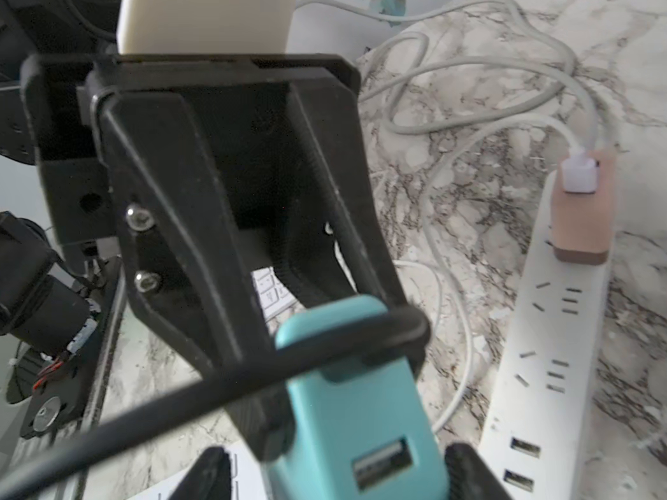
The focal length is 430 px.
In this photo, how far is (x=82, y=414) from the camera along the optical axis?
403mm

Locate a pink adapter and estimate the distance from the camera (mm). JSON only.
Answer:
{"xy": [579, 220], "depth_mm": 221}

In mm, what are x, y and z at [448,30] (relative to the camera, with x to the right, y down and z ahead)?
(141, -252, 518)

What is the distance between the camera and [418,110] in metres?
0.447

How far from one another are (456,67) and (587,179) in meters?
0.298

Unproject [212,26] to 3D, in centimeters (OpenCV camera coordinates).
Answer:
(-3.1, -5.3, 10.6)

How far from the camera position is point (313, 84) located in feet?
0.346

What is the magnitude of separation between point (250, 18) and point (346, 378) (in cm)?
8.7

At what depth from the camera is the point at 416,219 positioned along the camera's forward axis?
0.356 m

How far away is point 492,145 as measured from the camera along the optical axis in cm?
36.9

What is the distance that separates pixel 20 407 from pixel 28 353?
0.050m

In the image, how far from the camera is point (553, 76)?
370 millimetres

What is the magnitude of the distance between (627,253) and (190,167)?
0.275 meters

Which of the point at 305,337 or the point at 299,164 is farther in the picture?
the point at 299,164

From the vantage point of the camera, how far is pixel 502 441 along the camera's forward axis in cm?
21.1

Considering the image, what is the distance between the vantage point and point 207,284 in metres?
0.075

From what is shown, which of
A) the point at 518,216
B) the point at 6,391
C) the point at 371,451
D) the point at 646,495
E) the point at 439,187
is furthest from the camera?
the point at 6,391

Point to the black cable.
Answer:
[106,431]

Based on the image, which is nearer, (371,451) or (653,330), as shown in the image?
(371,451)
